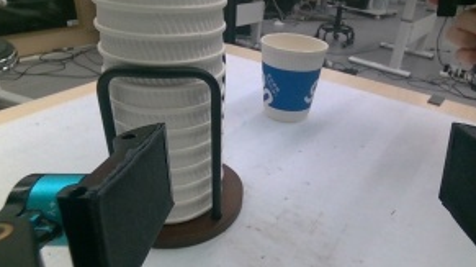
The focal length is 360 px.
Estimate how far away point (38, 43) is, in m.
2.364
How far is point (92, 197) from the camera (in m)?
0.065
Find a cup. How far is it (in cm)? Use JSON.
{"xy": [288, 81], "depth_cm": 40.4}
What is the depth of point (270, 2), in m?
3.645
